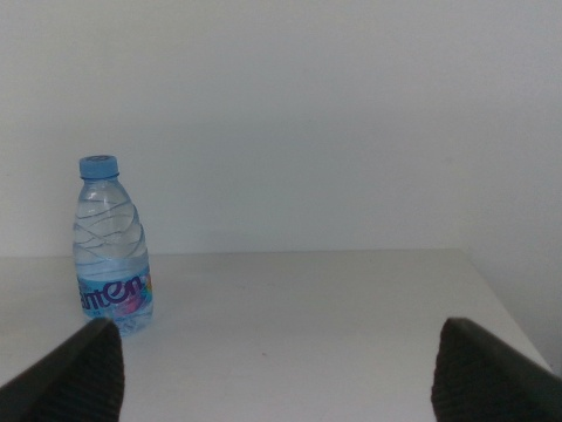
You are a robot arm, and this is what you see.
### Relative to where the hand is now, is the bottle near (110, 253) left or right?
Left

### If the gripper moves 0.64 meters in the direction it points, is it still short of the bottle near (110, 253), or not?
No

